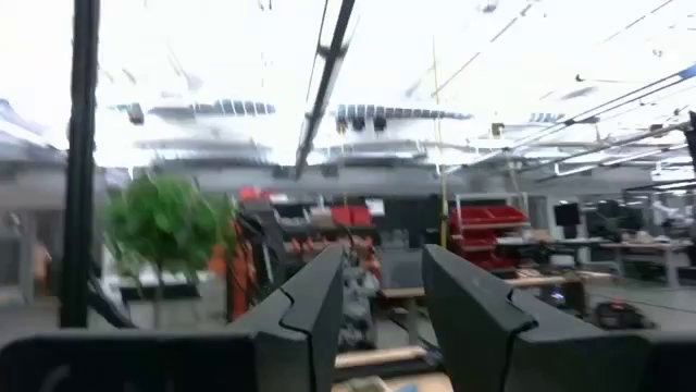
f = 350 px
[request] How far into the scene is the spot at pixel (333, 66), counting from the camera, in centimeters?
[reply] 236.1cm
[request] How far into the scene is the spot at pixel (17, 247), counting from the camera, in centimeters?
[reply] 376.1cm
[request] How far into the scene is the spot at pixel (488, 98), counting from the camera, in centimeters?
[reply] 431.1cm
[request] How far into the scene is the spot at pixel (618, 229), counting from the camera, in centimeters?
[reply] 502.3cm
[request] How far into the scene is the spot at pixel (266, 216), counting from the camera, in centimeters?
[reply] 79.0cm
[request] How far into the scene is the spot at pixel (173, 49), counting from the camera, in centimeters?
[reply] 324.3cm
